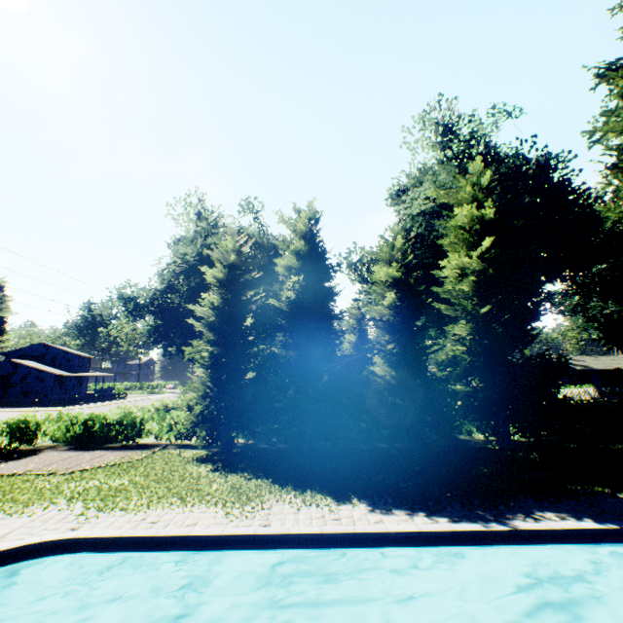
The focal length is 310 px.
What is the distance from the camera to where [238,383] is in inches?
671

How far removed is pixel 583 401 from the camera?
3666 cm

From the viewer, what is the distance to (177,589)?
7.57m

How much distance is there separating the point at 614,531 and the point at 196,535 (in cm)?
1062

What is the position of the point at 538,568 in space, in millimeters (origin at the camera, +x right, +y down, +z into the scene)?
(5669, 6422, 7770)

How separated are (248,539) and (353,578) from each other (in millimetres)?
2758

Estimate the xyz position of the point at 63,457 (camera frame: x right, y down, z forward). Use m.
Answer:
(-12.42, 7.30, 15.62)

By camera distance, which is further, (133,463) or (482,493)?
(133,463)

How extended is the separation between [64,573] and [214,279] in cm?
1299

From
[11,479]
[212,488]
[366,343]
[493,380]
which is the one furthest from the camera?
[366,343]

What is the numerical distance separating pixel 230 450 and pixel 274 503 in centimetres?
634

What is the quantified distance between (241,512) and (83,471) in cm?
856

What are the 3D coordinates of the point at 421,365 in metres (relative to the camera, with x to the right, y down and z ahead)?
(5.53, 2.73, 15.73)

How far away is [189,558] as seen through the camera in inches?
304

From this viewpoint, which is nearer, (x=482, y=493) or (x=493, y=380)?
(x=482, y=493)

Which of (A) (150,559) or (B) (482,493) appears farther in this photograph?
(B) (482,493)

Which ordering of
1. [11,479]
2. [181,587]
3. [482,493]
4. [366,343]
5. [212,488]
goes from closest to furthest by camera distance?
[181,587]
[482,493]
[212,488]
[11,479]
[366,343]

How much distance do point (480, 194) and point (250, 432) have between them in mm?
17896

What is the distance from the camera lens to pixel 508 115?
90.4ft

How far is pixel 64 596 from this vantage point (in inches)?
295

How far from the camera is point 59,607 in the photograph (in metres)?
7.44

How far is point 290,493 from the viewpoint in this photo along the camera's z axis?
10477 millimetres

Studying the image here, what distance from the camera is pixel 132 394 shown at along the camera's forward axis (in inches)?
2749
